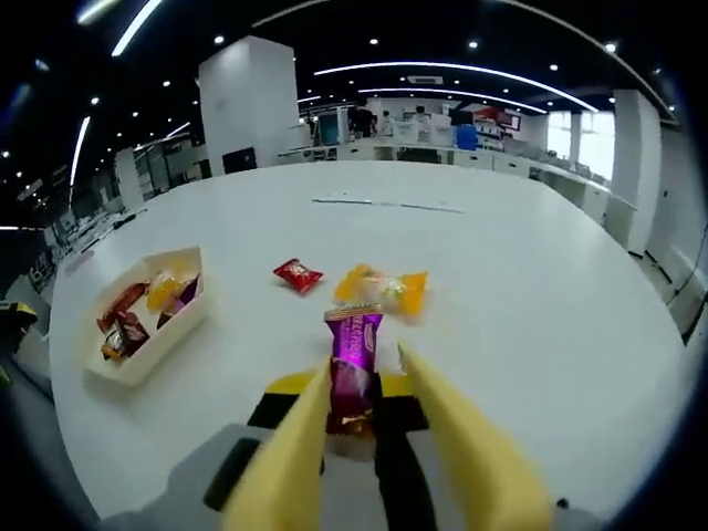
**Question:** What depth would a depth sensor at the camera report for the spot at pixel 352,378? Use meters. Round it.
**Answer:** 0.10 metres

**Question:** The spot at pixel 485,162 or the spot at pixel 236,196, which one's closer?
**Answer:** the spot at pixel 236,196

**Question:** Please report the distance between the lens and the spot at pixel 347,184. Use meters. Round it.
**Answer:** 0.55 metres

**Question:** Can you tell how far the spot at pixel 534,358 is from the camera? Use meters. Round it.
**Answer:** 0.12 metres

